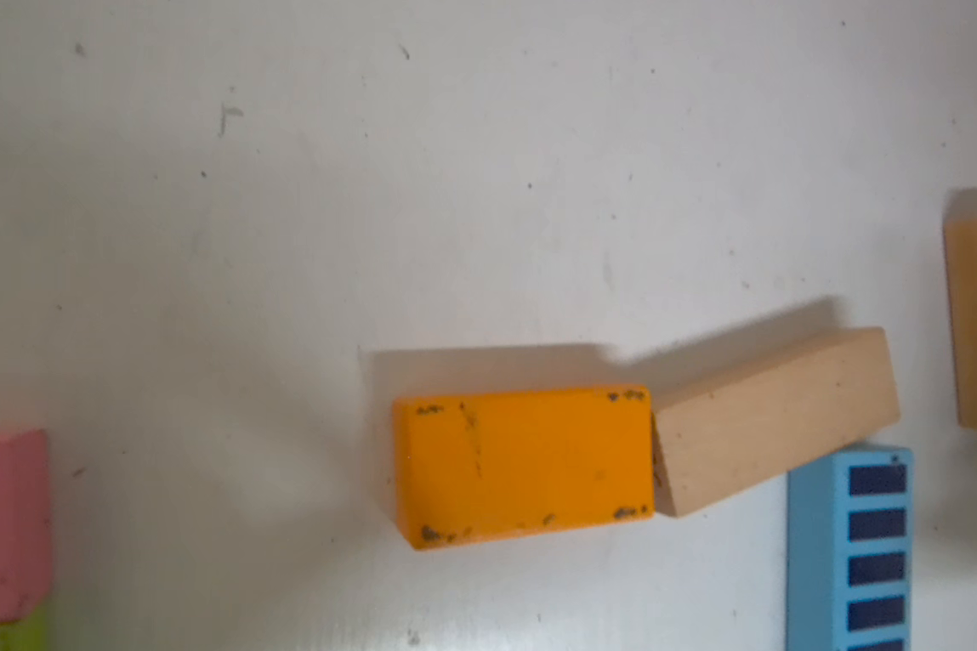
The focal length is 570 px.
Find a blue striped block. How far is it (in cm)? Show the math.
Position in the image: (846, 490)
Endpoints: (788, 567), (910, 568)
Apparent span = sqrt((910 - 788)**2 + (568 - 567)**2) = 122 px
Real span ~ 3.1 cm
Depth = focal length * real span / apparent span = 570 * 3.1 / 122 = 14.5 cm
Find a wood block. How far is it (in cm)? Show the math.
Position in the image: (772, 413)
Endpoints: (749, 362), (793, 468)
Apparent span = sqrt((793 - 749)**2 + (468 - 362)**2) = 115 px
Real span ~ 2.7 cm
Depth = focal length * real span / apparent span = 570 * 2.7 / 115 = 13.4 cm
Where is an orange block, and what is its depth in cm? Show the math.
Position in the image: (511, 466)
Endpoints: (396, 474), (651, 460)
Apparent span = sqrt((651 - 396)**2 + (474 - 460)**2) = 255 px
Real span ~ 5.8 cm
Depth = focal length * real span / apparent span = 570 * 5.8 / 255 = 13.0 cm
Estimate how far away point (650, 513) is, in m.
0.13
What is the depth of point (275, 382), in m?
0.12
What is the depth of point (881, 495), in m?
0.15
